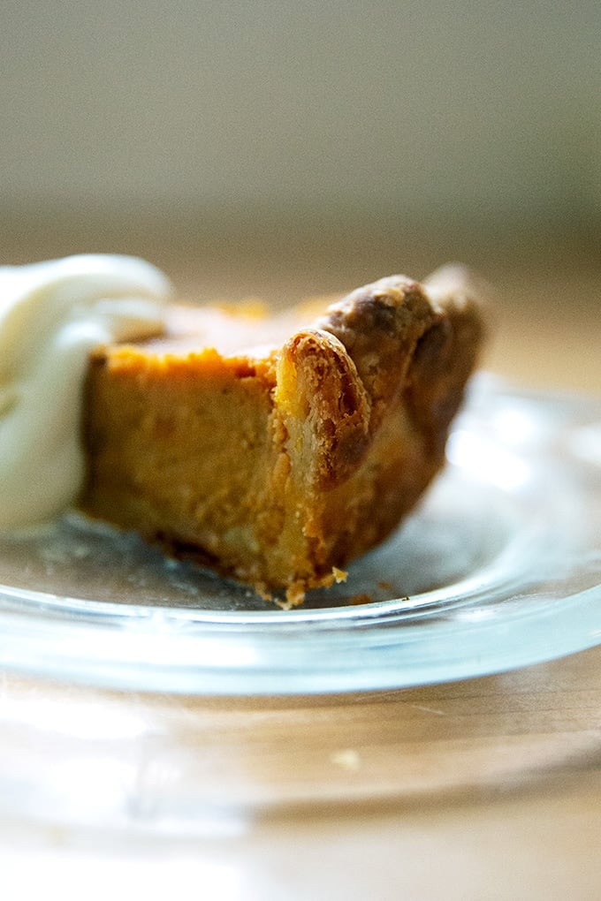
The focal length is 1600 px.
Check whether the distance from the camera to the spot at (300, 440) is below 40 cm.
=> Yes
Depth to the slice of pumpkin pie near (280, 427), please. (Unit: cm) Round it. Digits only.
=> 30
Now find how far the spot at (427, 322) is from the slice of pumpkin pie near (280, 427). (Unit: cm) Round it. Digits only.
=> 4
